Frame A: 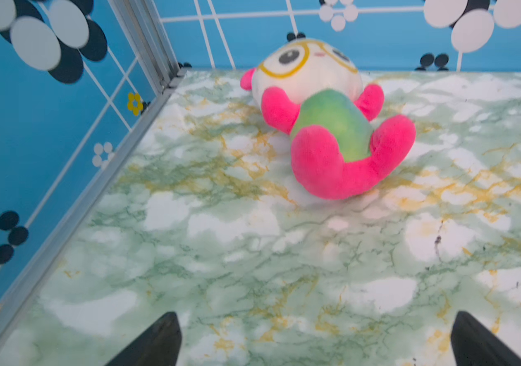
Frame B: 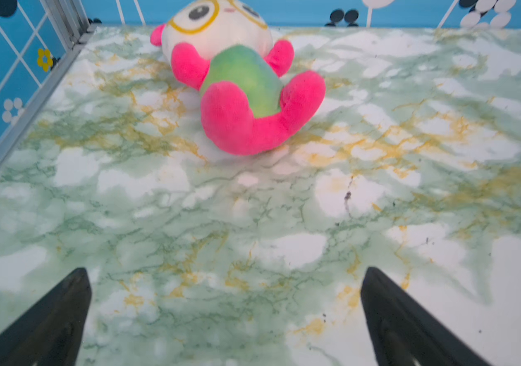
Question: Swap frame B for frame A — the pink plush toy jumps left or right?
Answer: right

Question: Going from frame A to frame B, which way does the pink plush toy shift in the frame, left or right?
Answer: left

